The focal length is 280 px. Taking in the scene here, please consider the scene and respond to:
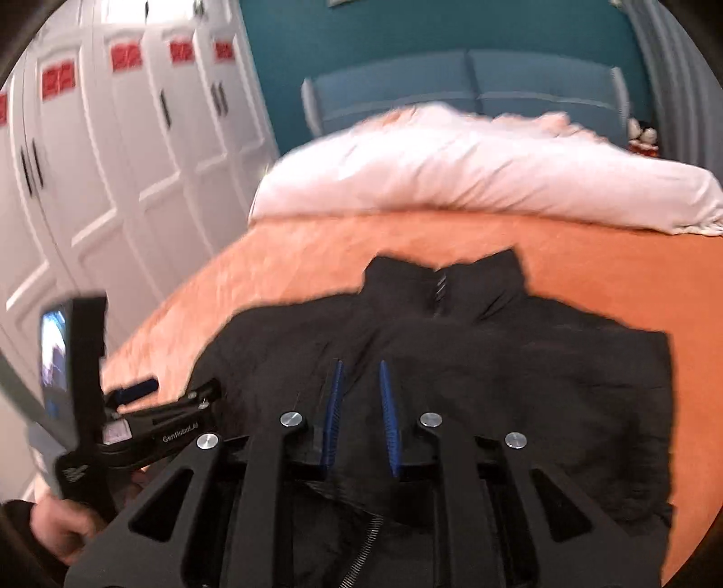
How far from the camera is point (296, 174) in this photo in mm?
792

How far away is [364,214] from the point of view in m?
0.725

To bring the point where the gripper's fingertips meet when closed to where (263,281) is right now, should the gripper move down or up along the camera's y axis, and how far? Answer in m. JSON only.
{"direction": "up", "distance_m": 0.063}

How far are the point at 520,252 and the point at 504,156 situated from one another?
0.861 ft

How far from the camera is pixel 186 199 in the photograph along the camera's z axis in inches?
46.66

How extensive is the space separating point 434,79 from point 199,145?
1333 millimetres

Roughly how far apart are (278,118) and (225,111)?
0.411 m

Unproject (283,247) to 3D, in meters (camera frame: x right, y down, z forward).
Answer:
(-0.192, -0.117, 0.662)

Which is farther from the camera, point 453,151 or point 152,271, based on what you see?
point 152,271

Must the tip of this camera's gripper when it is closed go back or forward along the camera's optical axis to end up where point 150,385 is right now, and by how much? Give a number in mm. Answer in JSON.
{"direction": "forward", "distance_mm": 75}

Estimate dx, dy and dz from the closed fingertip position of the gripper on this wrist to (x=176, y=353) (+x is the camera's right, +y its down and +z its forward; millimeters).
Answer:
(-310, 62, 254)

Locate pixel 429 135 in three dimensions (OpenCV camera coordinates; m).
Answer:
(0.177, -0.407, 0.614)

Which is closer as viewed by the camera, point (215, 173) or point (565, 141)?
point (565, 141)

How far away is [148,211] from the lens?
978 mm

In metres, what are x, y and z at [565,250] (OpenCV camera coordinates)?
(0.373, -0.081, 0.403)

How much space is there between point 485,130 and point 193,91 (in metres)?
1.521

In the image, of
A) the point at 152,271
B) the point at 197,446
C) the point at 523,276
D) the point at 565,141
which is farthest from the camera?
the point at 152,271

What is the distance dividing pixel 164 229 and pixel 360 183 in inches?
40.49

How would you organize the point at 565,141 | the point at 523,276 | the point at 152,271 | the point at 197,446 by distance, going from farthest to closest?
1. the point at 152,271
2. the point at 565,141
3. the point at 523,276
4. the point at 197,446

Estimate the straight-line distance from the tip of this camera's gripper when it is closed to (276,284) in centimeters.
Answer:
41.5

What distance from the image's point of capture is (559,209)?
48.8 centimetres

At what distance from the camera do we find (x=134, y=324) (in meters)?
0.946

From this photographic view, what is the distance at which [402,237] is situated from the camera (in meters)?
0.562

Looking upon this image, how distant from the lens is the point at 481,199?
58.6 cm

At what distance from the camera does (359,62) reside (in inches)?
47.18

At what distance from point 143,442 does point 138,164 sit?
4.451 ft
